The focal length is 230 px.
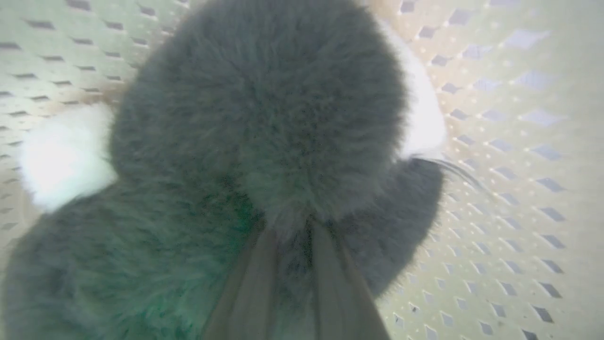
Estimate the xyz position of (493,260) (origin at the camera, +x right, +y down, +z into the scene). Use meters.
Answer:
(0.099, 0.049, 0.114)

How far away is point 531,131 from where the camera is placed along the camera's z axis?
8.2 centimetres

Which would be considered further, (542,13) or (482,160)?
(482,160)

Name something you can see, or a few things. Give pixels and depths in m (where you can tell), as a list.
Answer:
- basket [518, 189]: 0.095 m
- plush toy [264, 94]

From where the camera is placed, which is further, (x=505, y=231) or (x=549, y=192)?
(x=505, y=231)

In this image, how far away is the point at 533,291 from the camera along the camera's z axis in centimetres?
9.6

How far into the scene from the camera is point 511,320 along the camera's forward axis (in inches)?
4.08

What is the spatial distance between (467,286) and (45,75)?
0.234 meters

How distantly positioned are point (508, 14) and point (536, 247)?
0.307 ft

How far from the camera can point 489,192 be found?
0.356 ft

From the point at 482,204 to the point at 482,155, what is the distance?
2.8 centimetres

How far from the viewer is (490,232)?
11.4 centimetres

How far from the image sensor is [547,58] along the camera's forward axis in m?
0.065

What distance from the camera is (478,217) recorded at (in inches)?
4.65

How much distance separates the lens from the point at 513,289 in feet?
0.343

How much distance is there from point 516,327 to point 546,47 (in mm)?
121

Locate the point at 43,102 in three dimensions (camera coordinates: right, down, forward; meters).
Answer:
(-0.127, -0.031, 0.108)

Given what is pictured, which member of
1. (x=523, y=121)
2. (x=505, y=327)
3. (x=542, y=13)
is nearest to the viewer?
(x=542, y=13)
